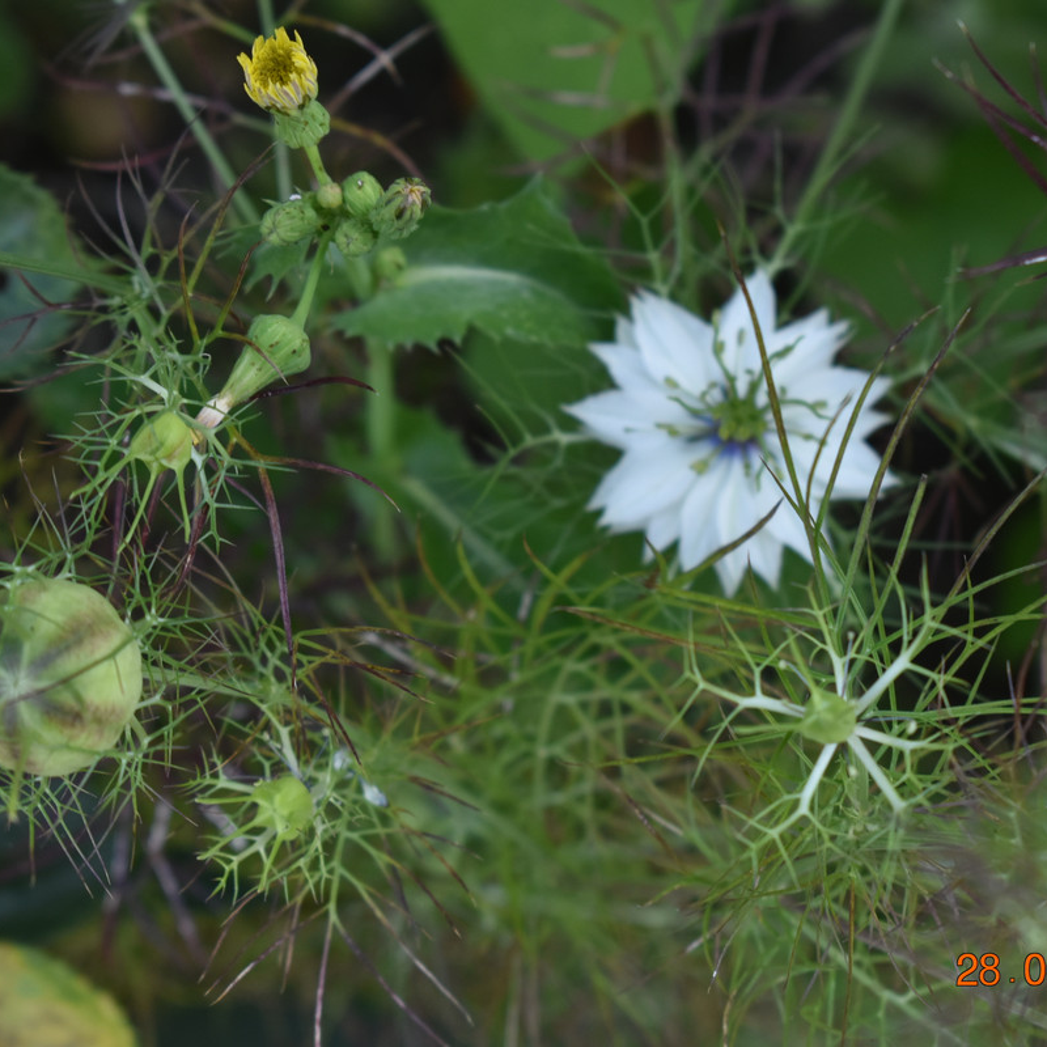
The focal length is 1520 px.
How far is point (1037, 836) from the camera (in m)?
0.223
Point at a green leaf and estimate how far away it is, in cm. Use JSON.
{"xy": [494, 280], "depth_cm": 23.6}
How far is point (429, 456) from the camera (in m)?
0.255
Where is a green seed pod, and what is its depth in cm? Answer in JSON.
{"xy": [43, 677], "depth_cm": 17.2}
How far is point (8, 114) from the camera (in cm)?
32.3
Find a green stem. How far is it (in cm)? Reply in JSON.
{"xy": [382, 440], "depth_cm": 24.8}
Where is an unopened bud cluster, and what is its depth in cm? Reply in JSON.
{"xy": [351, 213], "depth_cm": 18.0}
